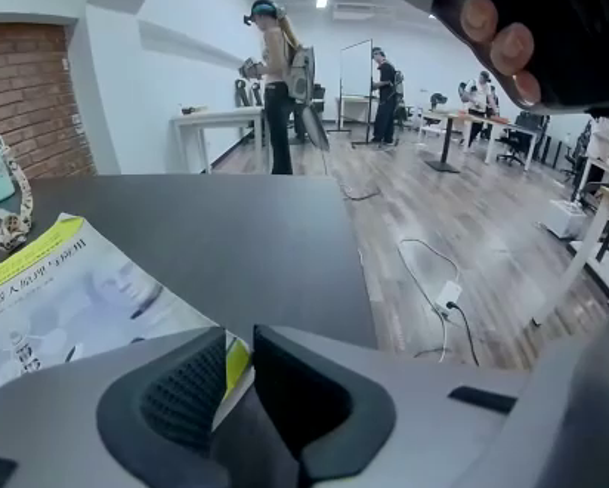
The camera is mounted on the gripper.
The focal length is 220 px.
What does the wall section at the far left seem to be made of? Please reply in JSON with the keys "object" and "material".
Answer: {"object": "wall section at the far left", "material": "brick"}
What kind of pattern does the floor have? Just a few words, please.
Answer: Wood-grain planks
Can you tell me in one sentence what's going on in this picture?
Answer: A dark gripper is pinching the corner of a book on a dark tabletop, while several people wearing head-mounted gear stand at tables in a bright room behind it.
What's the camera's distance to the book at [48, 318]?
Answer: I'd estimate 3.8 in.
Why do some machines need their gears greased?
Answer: Grease reduces friction and wear between the gear teeth so they run smoothly and last longer.
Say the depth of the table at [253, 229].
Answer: The depth is 9.3 in.
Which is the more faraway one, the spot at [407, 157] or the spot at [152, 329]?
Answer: The spot at [407, 157], I'd say.
